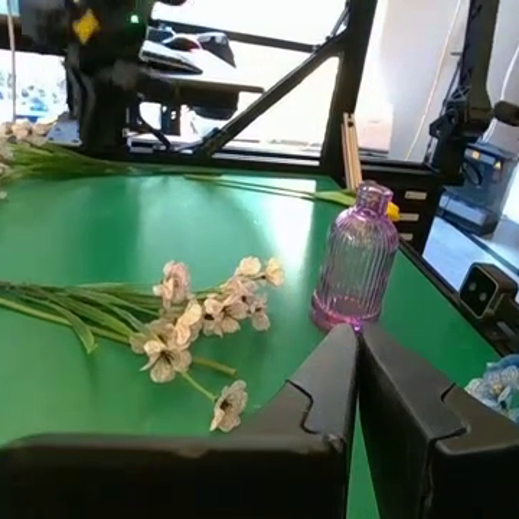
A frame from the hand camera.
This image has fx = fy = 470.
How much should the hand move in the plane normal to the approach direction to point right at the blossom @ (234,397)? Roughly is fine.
left by 6 centimeters / down by 14 centimeters

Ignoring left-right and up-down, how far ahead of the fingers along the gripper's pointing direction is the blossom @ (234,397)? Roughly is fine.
roughly 17 centimeters

